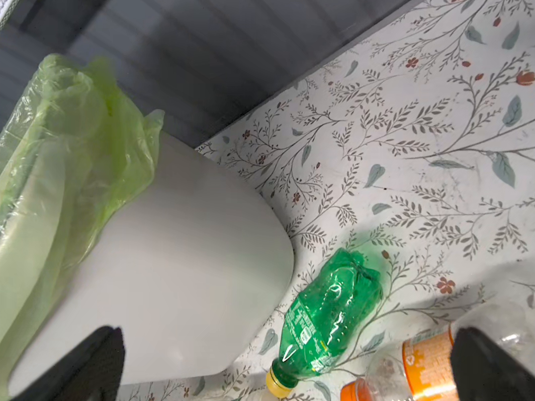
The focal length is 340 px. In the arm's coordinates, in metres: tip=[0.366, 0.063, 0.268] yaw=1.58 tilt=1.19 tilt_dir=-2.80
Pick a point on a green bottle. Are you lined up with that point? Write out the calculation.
Green bottle: at (341, 296)
Going straight down, the gripper lands at: (497, 379)
Offset right in the image ≈ -0.102 m
Offset up in the image ≈ 0.065 m
Image right, in the arm's axes = (cos(yaw), sin(yaw)) = (cos(1.58), sin(1.58)) = (-0.009, 1.000)
Image up, in the arm's axes = (-sin(yaw), cos(yaw)) = (-1.000, -0.009)
Move = offset right · image right + offset up · image up = -0.102 · (-0.009, 1.000) + 0.065 · (-1.000, -0.009) = (-0.064, -0.103) m
Goal = tip + move = (0.366, 0.063) + (-0.064, -0.103) = (0.302, -0.040) m
Length of the move = √((-0.064)² + (-0.103)²) = 0.121 m
Lined up (within 0.02 m)? 0.121 ≥ 0.02, so no
